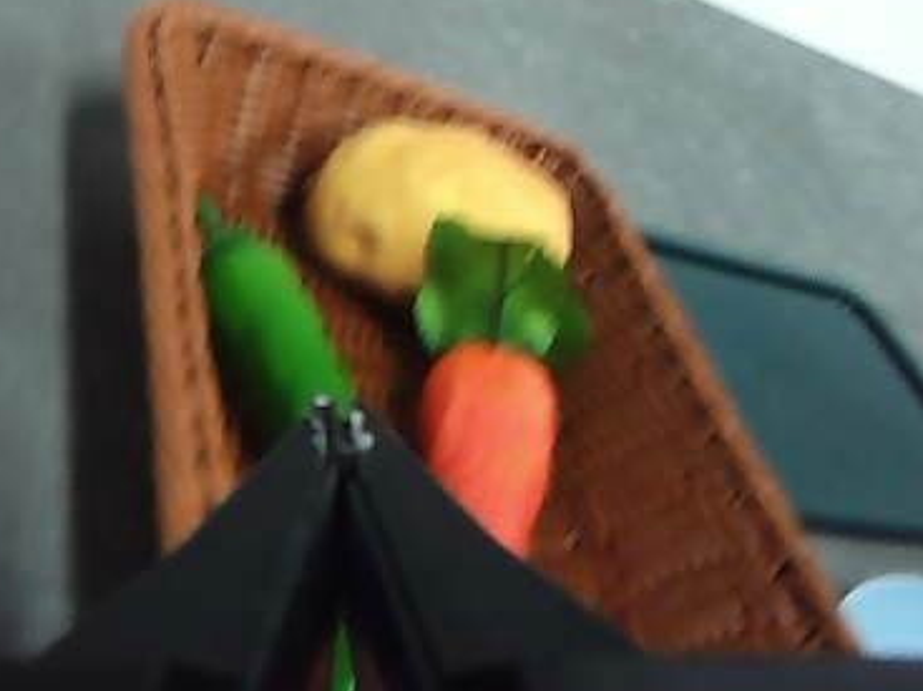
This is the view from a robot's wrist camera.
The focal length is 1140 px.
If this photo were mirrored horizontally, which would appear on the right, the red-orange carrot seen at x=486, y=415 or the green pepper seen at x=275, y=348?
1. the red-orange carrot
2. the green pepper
2
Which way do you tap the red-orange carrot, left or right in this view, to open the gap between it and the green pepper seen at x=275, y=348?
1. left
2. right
2
